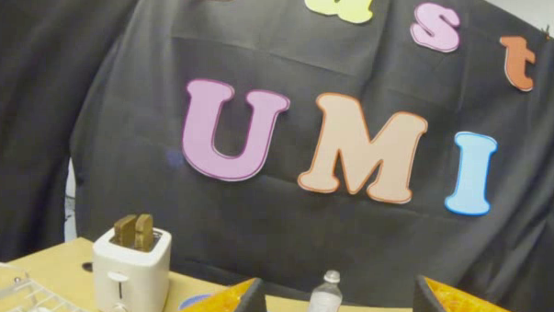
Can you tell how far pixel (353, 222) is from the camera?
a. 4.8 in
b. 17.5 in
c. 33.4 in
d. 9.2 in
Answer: c
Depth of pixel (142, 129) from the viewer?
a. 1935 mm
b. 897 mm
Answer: b
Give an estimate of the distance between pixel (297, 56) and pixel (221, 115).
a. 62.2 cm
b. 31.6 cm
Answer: b
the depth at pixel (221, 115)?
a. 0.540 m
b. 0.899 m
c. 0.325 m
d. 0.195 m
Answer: b
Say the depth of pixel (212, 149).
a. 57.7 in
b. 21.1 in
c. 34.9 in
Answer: c
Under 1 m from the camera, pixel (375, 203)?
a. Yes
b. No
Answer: a
